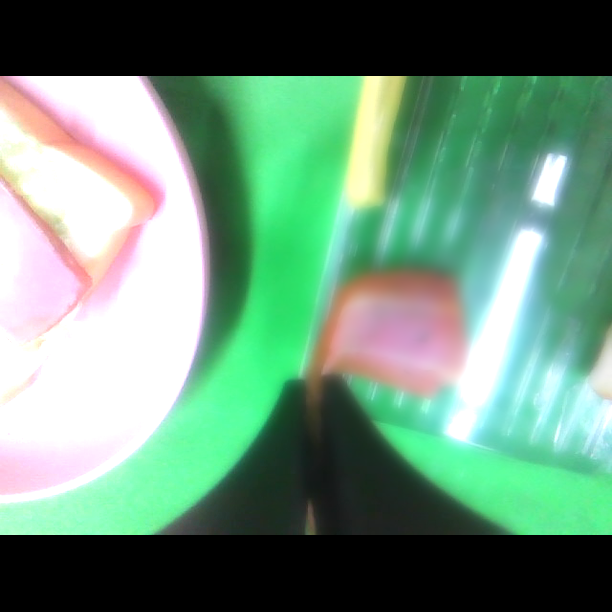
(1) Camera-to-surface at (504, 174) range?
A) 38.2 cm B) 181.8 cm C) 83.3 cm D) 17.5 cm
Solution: D
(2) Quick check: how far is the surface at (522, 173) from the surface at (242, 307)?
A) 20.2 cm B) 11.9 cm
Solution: B
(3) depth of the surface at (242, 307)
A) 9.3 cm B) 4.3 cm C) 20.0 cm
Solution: C
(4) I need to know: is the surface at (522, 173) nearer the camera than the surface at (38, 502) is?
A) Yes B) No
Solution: A
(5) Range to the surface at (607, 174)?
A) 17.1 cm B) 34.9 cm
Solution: A
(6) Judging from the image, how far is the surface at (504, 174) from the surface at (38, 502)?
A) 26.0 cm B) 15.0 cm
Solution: A
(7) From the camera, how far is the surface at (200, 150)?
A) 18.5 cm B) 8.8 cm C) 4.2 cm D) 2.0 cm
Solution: A
